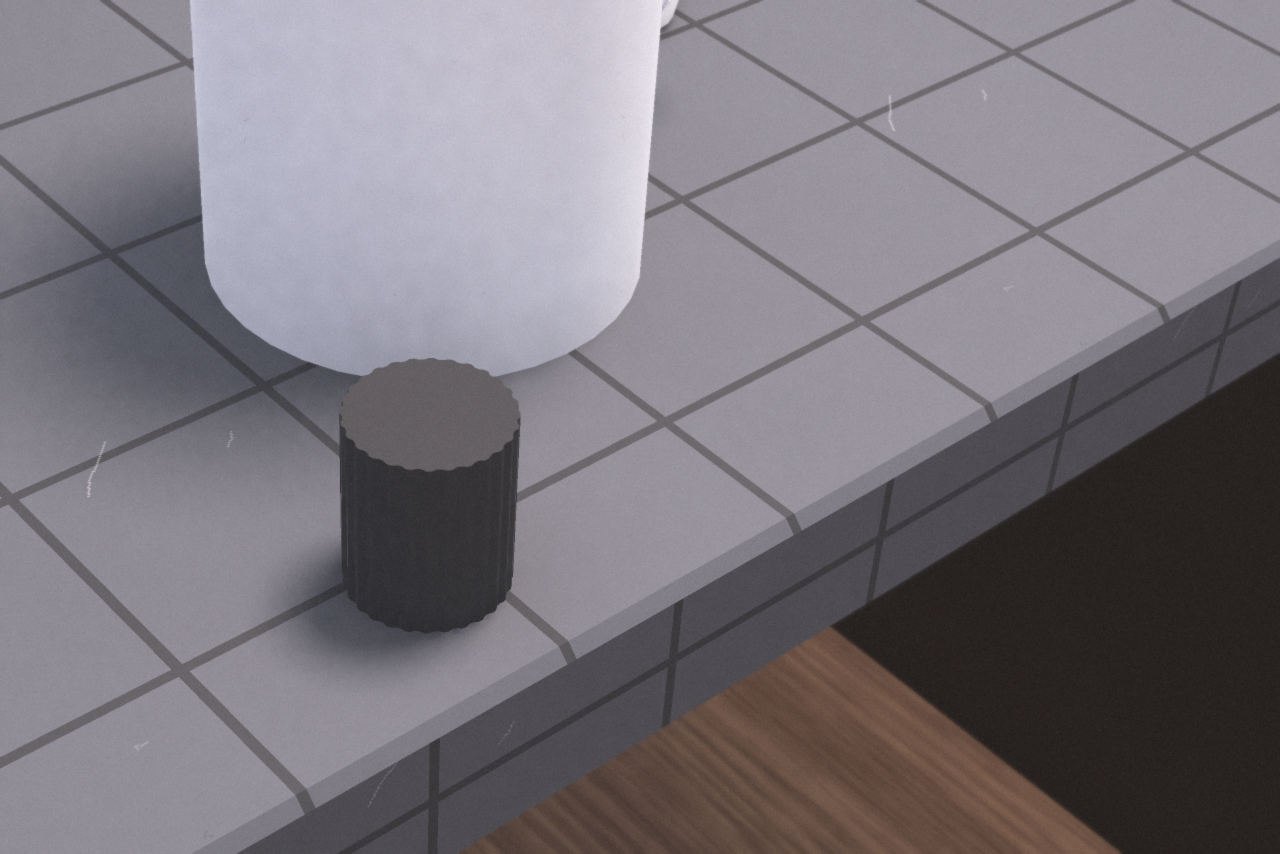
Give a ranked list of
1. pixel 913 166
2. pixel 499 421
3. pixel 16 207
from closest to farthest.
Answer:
pixel 499 421
pixel 16 207
pixel 913 166

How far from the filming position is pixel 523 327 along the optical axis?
372mm

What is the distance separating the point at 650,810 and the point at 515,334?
0.883m

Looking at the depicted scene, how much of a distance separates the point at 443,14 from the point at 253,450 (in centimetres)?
7.3

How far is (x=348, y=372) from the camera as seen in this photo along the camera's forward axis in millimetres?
374

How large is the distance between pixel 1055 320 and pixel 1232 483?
70.0 cm

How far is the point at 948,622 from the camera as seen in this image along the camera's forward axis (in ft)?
4.142

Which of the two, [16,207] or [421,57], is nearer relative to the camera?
[421,57]

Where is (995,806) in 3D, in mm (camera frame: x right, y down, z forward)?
(187, 200, 1247)

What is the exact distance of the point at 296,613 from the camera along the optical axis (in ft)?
1.087

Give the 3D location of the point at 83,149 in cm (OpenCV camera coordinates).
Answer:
(-9.8, -4.9, 41.8)

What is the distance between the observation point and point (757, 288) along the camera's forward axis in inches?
15.73

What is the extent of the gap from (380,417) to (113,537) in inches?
1.94

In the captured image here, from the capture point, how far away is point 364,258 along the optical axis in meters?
0.359

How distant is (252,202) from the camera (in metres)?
0.364

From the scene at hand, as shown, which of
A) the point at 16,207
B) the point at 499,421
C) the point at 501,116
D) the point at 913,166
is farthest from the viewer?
the point at 913,166

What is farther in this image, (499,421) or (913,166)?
(913,166)

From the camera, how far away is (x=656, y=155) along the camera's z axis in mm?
430

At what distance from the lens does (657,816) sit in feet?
4.021

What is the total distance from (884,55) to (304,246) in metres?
0.149

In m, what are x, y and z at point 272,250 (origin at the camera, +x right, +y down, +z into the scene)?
(-0.057, -0.027, 0.366)

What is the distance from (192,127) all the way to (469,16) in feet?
0.357

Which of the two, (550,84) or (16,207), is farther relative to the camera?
(16,207)
